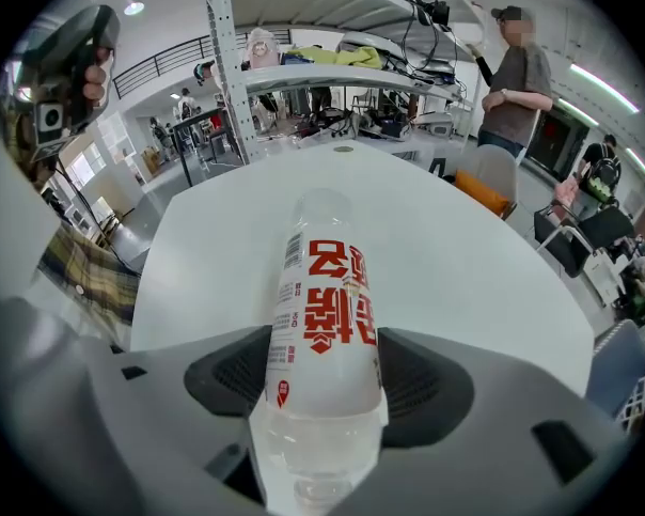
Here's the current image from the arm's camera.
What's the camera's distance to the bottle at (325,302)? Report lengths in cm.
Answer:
8.1 centimeters
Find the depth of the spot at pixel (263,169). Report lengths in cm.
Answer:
36.7 centimeters
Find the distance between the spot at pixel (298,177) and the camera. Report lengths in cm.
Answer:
31.6 centimeters
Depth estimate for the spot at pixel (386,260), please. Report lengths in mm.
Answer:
181 millimeters
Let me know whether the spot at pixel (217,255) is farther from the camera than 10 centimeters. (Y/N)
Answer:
Y
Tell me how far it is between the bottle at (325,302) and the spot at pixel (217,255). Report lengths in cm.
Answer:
19.7 centimeters
